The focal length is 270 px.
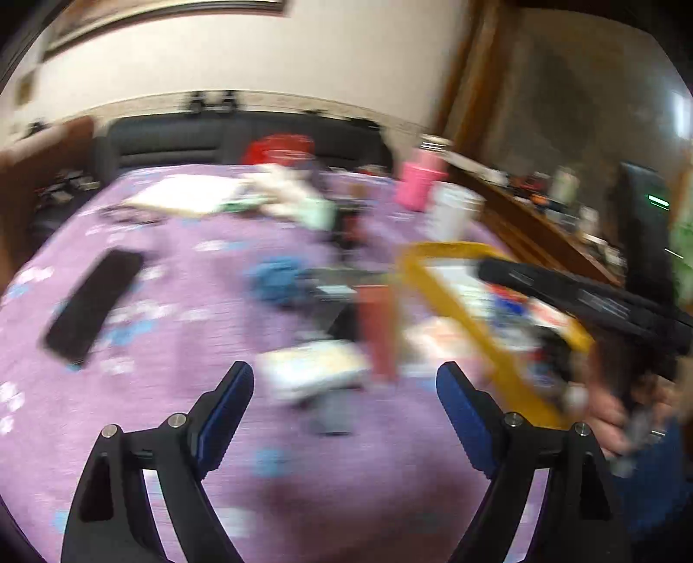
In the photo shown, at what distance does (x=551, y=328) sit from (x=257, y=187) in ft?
1.59

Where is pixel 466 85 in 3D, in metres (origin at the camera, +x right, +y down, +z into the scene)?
(0.716, -1.214, 1.098)

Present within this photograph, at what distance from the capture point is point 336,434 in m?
0.17

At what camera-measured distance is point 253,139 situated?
46.41 inches

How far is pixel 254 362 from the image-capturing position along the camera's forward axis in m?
0.20

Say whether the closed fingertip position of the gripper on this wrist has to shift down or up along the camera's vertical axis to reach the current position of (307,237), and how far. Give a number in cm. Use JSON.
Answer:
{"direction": "up", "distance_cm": 11.1}

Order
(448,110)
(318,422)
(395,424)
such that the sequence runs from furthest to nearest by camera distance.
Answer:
(448,110) > (395,424) > (318,422)

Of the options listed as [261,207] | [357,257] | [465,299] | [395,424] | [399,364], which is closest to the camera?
[395,424]

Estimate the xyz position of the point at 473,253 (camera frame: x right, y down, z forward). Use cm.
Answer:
(22.9, -6.8, 43.6)

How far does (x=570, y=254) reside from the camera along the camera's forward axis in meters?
0.72

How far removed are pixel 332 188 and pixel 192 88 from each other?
137.8 cm

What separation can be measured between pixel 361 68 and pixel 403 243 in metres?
1.58

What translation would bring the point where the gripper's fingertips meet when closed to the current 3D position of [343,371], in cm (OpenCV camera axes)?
(-0.1, 2.1, 5.2)

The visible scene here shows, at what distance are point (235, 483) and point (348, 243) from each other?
30.8 cm

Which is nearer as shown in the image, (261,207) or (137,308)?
(137,308)

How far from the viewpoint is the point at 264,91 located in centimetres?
120.9

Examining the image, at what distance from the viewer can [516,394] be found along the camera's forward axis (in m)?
0.20

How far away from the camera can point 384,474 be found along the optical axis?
0.15 m

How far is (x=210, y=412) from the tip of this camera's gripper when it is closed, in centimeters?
7.3

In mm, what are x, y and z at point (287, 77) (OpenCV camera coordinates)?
(-350, -1288, 1192)

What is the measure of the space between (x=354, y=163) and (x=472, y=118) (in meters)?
0.78

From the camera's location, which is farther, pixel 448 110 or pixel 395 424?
pixel 448 110

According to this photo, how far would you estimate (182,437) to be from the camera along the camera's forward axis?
0.06m

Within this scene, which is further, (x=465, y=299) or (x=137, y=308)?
(x=465, y=299)

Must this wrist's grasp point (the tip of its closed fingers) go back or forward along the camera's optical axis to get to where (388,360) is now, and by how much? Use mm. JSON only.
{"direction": "forward", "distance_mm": 74}

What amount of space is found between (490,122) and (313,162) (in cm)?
143.1

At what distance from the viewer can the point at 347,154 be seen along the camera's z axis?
4.714ft
